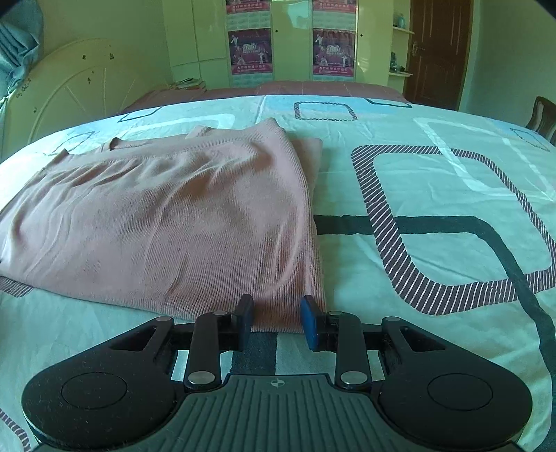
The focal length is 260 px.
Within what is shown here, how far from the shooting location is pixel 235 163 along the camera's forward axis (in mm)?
262

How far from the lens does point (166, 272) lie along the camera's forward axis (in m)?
0.17

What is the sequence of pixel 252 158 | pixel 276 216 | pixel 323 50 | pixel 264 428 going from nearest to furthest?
pixel 264 428
pixel 276 216
pixel 252 158
pixel 323 50

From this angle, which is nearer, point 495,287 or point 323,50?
point 495,287

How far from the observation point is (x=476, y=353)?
0.12 metres

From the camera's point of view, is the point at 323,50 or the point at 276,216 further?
the point at 323,50

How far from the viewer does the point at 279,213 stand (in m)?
0.21

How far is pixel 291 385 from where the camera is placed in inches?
2.19

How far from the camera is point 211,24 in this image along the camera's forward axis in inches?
67.05

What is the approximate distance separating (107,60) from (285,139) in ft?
5.73

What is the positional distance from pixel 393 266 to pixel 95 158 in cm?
44.2

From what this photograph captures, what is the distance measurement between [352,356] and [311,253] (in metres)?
0.11

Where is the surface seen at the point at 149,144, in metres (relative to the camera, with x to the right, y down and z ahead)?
(-0.191, -0.142, 0.334)

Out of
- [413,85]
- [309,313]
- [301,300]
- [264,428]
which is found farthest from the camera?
[413,85]

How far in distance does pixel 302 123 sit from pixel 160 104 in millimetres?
1571

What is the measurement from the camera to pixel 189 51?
1.89 meters

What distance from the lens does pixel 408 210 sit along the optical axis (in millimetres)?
228

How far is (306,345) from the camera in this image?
0.14 m

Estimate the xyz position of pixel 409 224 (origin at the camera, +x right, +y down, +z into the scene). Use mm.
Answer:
(119, -15, 215)

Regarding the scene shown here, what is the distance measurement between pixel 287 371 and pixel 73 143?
0.65 m

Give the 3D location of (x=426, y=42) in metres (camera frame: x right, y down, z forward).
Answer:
(1.663, -2.226, 1.916)

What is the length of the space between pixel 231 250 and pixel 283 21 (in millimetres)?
2452

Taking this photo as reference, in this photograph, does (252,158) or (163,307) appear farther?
(252,158)
